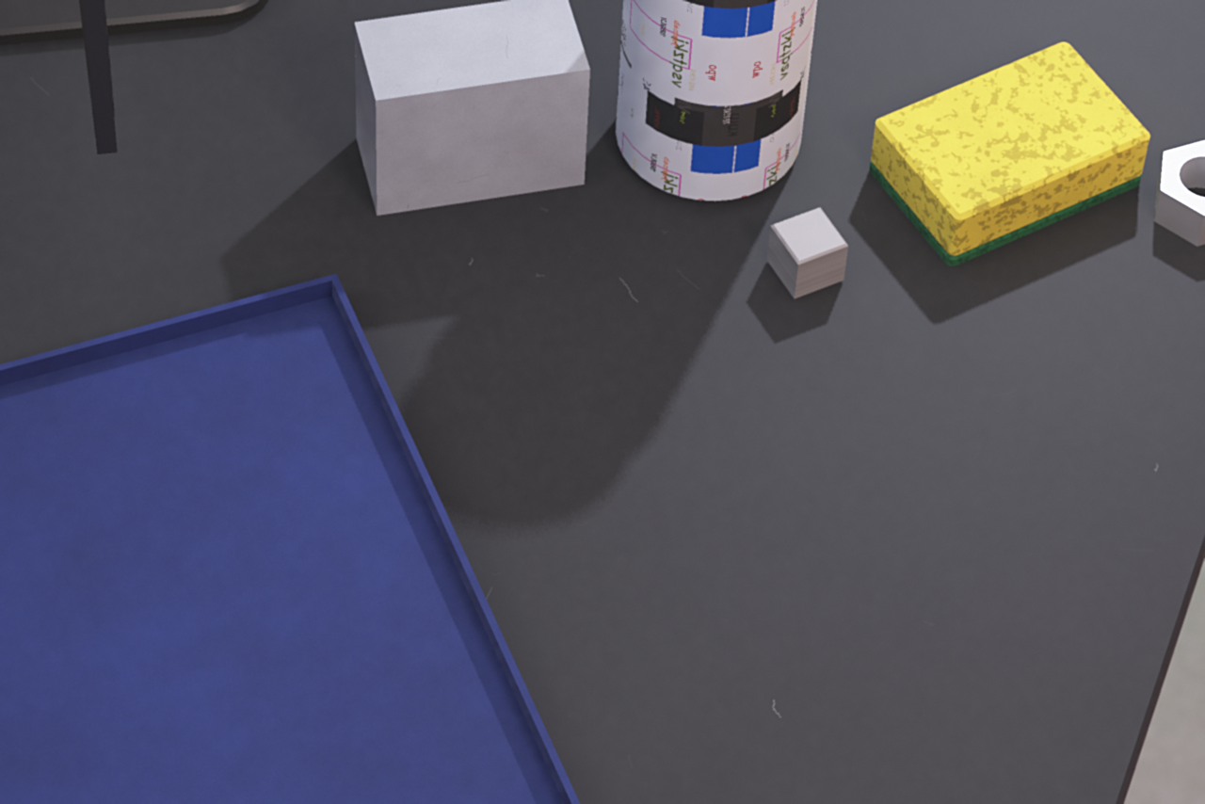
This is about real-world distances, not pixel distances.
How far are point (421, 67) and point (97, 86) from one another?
15.5 cm

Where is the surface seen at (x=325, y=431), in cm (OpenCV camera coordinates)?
(-11.3, 1.2, 158.3)

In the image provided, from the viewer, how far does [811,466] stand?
5.200 ft

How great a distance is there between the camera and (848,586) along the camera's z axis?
60.92 inches

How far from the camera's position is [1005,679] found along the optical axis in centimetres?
152.2

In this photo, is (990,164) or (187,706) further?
(990,164)

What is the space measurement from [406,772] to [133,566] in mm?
145

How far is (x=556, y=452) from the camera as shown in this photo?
1584 millimetres

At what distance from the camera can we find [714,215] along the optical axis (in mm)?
1668

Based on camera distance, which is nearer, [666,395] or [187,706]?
[187,706]

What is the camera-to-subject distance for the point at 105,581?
1.53 metres

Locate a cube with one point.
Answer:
[807,252]

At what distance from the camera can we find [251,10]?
5.668 ft

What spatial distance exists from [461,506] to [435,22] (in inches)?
8.41

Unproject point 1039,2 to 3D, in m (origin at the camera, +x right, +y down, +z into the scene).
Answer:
(0.197, -0.180, 1.756)

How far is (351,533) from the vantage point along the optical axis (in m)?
1.55

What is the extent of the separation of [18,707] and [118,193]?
0.27 metres
